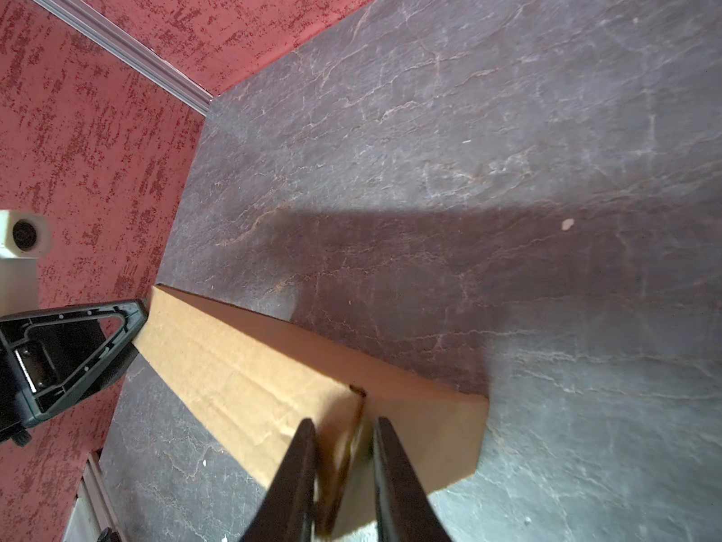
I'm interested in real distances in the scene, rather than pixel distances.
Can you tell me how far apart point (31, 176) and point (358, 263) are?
1.998ft

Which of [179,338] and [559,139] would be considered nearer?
[179,338]

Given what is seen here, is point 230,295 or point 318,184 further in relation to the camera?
point 230,295

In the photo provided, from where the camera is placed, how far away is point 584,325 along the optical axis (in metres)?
0.182

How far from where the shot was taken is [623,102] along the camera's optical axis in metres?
0.195

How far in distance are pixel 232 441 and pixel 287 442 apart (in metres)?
0.034

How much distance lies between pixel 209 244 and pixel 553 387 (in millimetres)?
477

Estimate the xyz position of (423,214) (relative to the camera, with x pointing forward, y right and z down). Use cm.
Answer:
(25.9, 5.1, -4.5)

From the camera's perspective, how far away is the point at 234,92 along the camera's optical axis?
0.570m

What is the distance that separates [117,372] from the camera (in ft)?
0.744

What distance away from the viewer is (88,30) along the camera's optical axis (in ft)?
1.671

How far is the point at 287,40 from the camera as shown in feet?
1.601

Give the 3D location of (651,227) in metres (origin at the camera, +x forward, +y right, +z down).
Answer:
(0.175, 0.156, -0.022)

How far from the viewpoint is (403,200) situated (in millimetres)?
274

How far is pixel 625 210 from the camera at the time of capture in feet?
0.599

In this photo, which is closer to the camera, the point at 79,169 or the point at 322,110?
the point at 322,110

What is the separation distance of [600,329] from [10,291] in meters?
0.382
